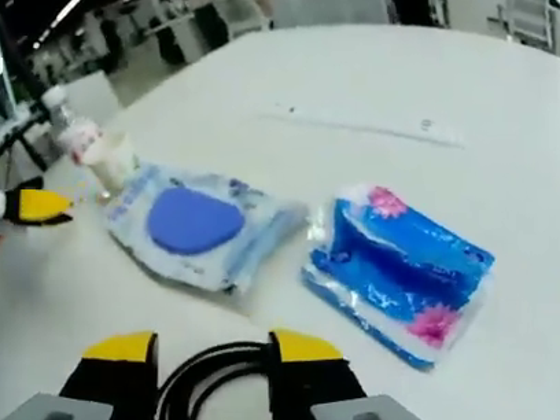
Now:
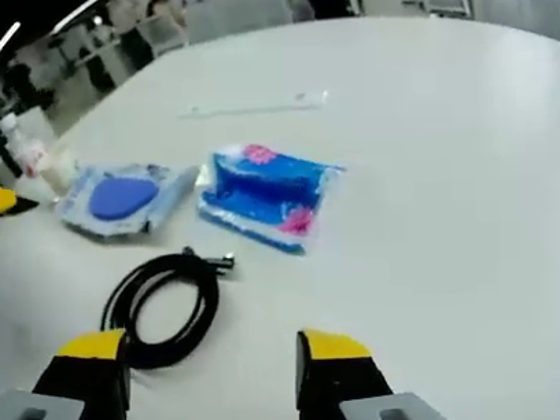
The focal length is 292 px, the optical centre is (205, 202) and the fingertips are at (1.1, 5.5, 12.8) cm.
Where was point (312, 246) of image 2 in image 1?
[446, 361]
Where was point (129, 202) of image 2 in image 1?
[203, 234]
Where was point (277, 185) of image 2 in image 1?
[419, 272]
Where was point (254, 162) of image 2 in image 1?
[381, 214]
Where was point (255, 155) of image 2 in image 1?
[382, 204]
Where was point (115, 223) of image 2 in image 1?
[181, 259]
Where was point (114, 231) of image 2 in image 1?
[178, 274]
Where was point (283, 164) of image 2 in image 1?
[427, 235]
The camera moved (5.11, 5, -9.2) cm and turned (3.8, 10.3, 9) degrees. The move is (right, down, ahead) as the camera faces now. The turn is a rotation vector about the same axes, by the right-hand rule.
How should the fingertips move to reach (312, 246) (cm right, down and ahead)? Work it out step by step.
Same point in image 1: (446, 361)
Lens distortion: too large to triangulate
Depth by eye ≈ 22.7 cm
Right of the camera ≈ 8.8 cm
Down from the camera ≈ 3.7 cm
From the fingertips = (right, down, depth) - fingertips = (8.8, 3.7, 22.7) - (1.1, 5.5, 12.8) = (7.7, -1.8, 9.9) cm
Between the fingers? no
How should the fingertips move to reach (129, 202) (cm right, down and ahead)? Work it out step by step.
Same point in image 1: (203, 234)
Lens distortion: small
With the camera's turn undone = (203, 234) rotated by (-3.8, -10.3, -9) degrees = (157, 259)
Parallax in y = 259 - 202 = 57 px
Pixels from centre = 259 - 202 = 57 px
Depth = (focal length * move down - pixels from centre * move ahead) / parallax = (292 * 5 - 57 * (-9.2)) / 57 = (1460 - (-524.4)) / 57 = 1984.4 / 57 = 34.8 cm
Right of the camera ≈ -9.2 cm
Down from the camera ≈ 0.0 cm
From the fingertips = (right, down, depth) - fingertips = (-9.2, 0.0, 34.8) - (1.1, 5.5, 12.8) = (-10.3, -5.5, 22.0) cm
Between the fingers? no
